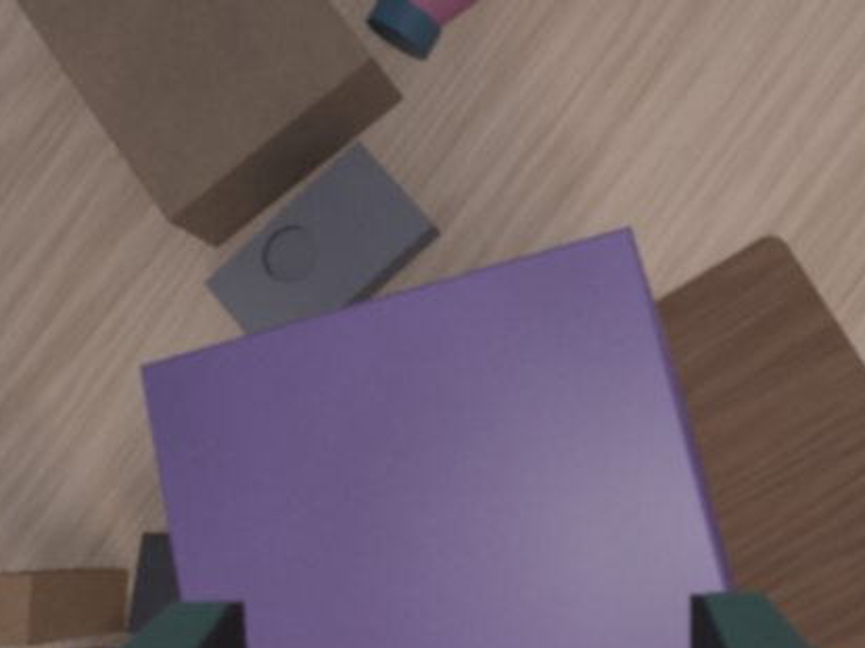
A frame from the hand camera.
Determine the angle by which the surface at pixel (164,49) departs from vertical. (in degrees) 90
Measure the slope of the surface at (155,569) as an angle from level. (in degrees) 0
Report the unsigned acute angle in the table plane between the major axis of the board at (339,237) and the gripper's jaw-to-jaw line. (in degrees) 40
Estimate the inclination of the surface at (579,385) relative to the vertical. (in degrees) 90
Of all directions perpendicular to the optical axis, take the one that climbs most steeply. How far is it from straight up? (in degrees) 72
